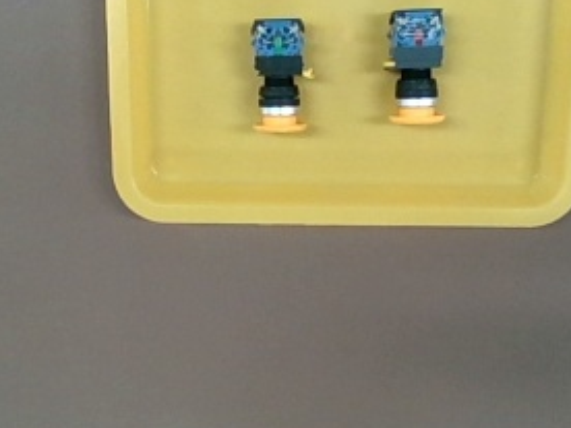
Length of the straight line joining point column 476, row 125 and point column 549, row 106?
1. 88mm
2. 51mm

2. 51mm

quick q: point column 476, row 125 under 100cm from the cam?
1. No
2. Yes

2. Yes

